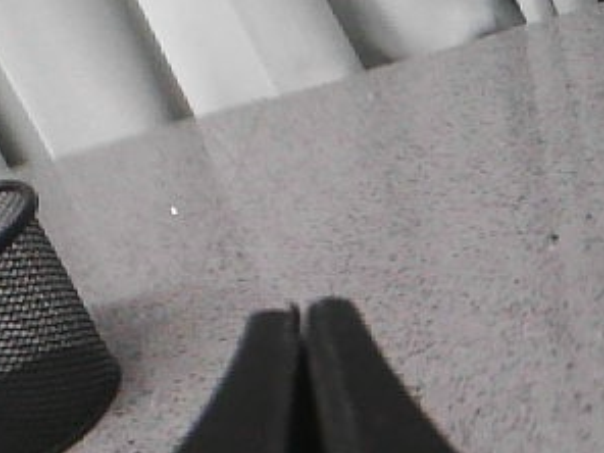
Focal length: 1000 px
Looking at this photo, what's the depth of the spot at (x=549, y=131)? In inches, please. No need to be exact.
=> 20 inches
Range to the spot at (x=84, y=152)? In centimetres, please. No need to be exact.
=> 73 centimetres
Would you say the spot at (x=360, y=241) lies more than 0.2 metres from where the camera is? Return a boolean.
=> true
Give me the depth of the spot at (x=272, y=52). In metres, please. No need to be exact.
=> 0.69 metres
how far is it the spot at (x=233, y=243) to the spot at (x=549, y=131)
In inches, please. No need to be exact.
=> 7 inches
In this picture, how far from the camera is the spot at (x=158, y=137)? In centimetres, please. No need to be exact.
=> 70 centimetres
